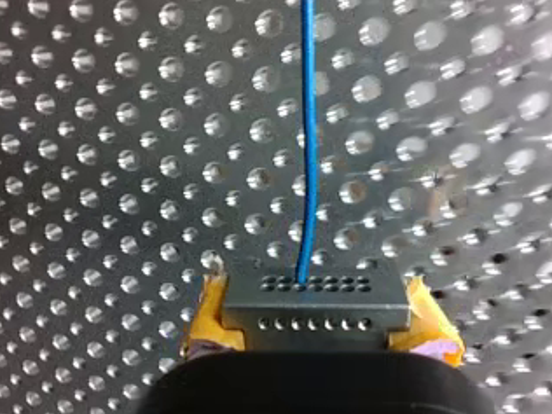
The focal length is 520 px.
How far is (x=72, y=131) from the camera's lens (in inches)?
9.50

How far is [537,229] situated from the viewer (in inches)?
7.63

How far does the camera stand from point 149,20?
0.706 feet

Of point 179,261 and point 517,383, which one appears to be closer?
point 517,383

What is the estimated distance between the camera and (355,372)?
78mm

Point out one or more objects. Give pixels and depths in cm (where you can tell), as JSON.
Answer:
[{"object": "blue cable", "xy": [308, 128]}, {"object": "perforated table", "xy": [67, 172], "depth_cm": 24.7}, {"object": "connector", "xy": [317, 299], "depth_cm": 11.5}]

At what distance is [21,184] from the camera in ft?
0.841

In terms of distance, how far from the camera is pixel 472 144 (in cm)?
19.2

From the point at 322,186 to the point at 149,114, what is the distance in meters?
0.079

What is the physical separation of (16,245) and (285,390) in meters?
0.231

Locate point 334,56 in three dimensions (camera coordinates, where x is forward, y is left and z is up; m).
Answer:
(0.198, -0.022, 0.056)

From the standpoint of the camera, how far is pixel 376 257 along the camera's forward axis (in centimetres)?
21.5

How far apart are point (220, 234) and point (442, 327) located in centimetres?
13.6

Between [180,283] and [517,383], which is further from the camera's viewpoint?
[180,283]

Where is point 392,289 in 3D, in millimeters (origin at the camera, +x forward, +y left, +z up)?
(117, -26, -19)

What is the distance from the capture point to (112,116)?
0.761ft

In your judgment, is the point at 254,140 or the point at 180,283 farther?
the point at 180,283

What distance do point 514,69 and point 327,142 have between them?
0.072m
